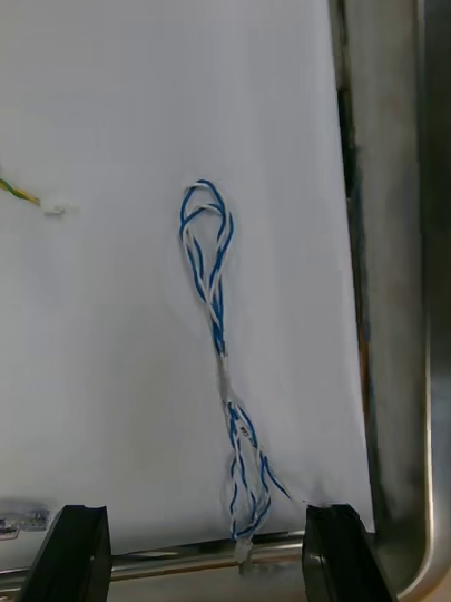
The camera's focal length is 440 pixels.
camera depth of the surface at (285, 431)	17.0 cm
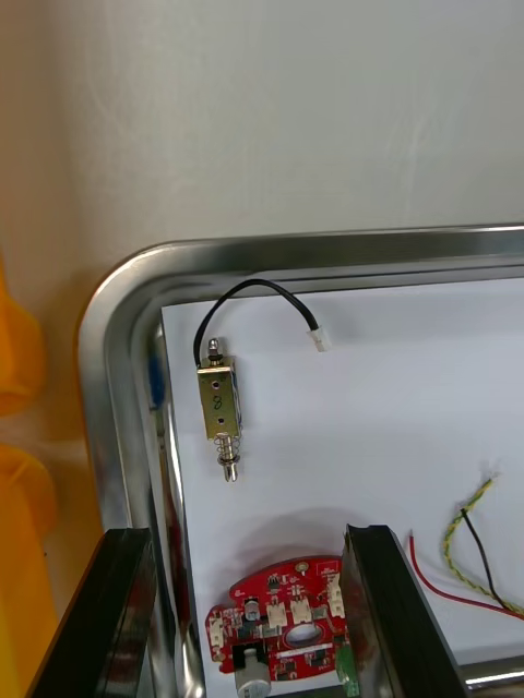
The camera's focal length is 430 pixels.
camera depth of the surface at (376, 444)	19.5 cm
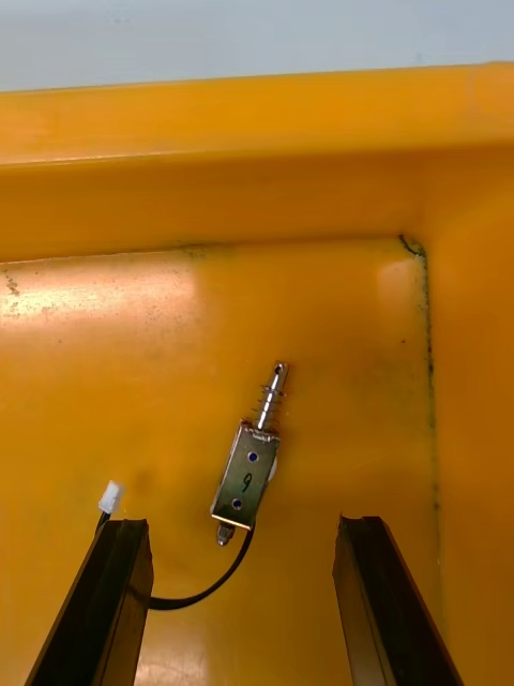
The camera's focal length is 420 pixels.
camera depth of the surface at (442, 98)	8.0 cm
